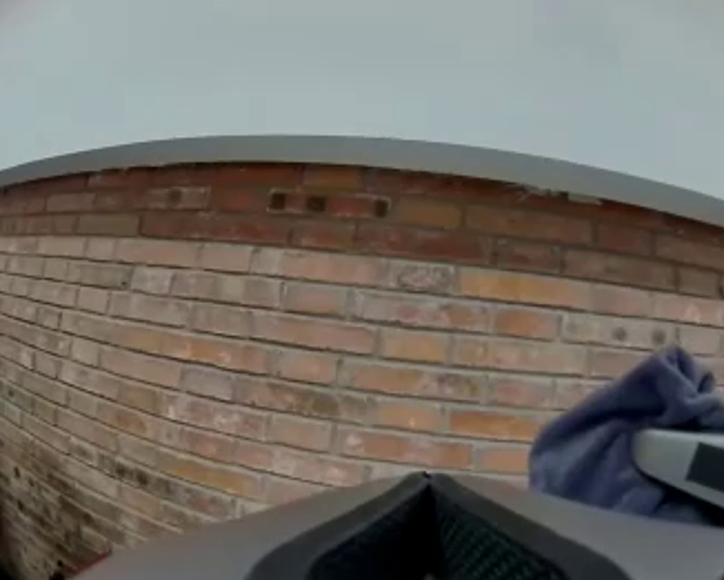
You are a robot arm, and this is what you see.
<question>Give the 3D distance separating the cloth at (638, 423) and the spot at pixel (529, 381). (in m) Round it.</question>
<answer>0.41 metres</answer>
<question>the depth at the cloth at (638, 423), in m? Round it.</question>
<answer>0.13 metres</answer>
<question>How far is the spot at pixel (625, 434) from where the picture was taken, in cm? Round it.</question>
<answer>13 centimetres</answer>
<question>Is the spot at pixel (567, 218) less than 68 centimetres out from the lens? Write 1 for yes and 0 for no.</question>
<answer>1</answer>
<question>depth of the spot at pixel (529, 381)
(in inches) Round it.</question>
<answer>20 inches</answer>
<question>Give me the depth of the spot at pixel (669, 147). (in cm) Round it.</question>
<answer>37 centimetres</answer>
